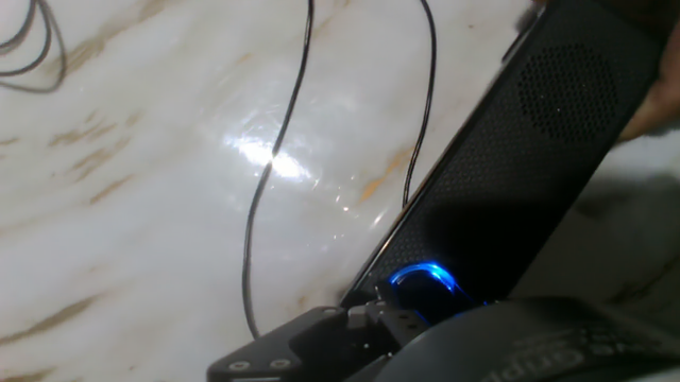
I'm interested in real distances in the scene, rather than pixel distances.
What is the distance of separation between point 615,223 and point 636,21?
0.111 m

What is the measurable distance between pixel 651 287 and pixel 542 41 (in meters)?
0.158

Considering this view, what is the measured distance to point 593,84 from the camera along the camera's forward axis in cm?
21.3

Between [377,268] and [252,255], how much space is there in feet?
0.319

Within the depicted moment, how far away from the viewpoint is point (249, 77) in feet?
0.889

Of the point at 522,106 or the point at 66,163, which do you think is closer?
the point at 522,106

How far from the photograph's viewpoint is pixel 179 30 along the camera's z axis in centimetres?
27.1

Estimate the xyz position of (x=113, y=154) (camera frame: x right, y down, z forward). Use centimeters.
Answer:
(-13.2, -2.2, 27.2)

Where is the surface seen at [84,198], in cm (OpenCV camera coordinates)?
(-14.8, 0.3, 27.2)

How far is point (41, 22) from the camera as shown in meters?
0.272

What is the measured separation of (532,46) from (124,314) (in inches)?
10.00

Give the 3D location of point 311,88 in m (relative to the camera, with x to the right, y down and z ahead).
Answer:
(-0.020, -0.059, 0.271)

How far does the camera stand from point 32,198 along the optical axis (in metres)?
0.273

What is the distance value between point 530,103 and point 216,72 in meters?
0.168

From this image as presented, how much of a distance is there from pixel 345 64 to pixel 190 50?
8.8 centimetres

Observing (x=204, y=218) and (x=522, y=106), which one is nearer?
(x=522, y=106)

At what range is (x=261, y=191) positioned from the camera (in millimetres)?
272

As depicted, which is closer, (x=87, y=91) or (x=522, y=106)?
(x=522, y=106)

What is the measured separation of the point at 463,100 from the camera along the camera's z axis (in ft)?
0.886

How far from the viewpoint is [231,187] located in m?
0.272

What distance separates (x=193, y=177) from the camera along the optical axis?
0.892ft
